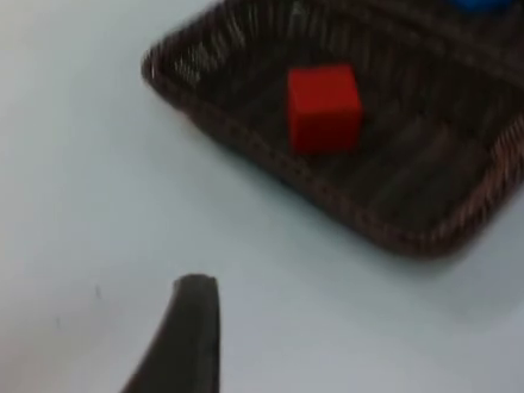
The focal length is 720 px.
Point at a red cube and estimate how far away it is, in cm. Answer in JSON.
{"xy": [324, 101], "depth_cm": 55.4}
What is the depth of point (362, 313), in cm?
49.8
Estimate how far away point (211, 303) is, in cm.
10.3
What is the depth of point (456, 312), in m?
0.495
